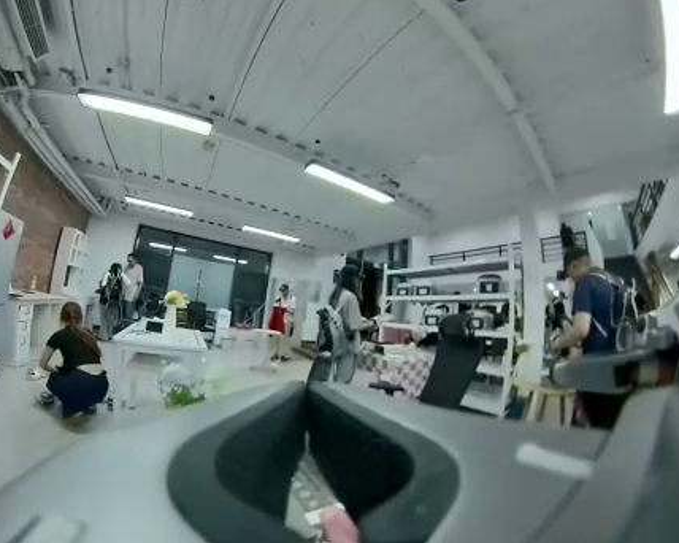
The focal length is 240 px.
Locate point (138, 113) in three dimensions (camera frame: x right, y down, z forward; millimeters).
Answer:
(-1576, -1300, 1294)

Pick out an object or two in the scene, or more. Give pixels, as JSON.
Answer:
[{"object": "pink cloth", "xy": [341, 539]}]

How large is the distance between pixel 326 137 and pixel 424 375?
2545 millimetres

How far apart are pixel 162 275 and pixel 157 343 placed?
11.703 ft

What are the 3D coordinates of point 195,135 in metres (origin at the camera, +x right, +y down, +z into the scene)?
(-1.576, -1.552, 2.161)

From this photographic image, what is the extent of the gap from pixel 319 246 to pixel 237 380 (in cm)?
320.4

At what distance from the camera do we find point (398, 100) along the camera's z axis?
1799 millimetres

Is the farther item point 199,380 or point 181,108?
point 181,108

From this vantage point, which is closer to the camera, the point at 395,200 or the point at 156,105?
the point at 156,105

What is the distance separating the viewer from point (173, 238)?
3.982m

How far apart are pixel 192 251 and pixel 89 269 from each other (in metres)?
2.198

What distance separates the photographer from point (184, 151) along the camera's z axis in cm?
242.6

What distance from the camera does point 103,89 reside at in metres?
1.218

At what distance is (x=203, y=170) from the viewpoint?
289.7cm

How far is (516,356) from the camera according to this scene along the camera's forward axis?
2.457 m

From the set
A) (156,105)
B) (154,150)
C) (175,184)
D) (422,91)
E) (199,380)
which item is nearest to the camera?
(199,380)

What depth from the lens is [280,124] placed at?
6.947 feet

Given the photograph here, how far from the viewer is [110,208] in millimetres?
3350
